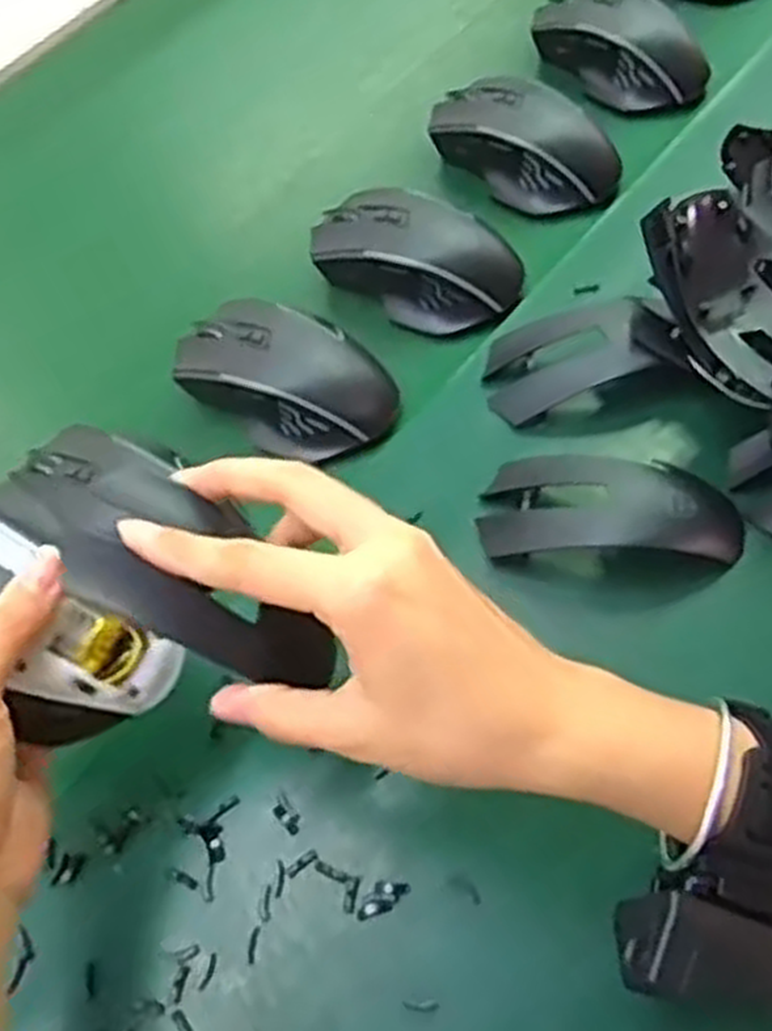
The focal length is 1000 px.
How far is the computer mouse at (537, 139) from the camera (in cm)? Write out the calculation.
Opposite edges: (455, 89), (607, 203)
Physical span ≈ 11.1 cm
Span in the image = sqrt((607 - 455)^2 + (203 - 89)^2) = 190 px
Distance from the camera = focal length * physical span / span in the image = 1000 * 11.1 / 190 = 58.4 cm
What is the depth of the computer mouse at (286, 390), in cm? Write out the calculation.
Opposite edges: (208, 317), (373, 445)
Physical span ≈ 10.6 cm
Span in the image = sqrt((373 - 208)^2 + (445 - 317)^2) = 209 px
Distance from the camera = focal length * physical span / span in the image = 1000 * 10.6 / 209 = 50.7 cm
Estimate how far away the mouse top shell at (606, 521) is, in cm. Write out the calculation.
Opposite edges: (474, 520), (744, 525)
Physical span ≈ 12.4 cm
Span in the image = sqrt((744 - 474)^2 + (525 - 520)^2) = 270 px
Distance from the camera = focal length * physical span / span in the image = 1000 * 12.4 / 270 = 45.9 cm
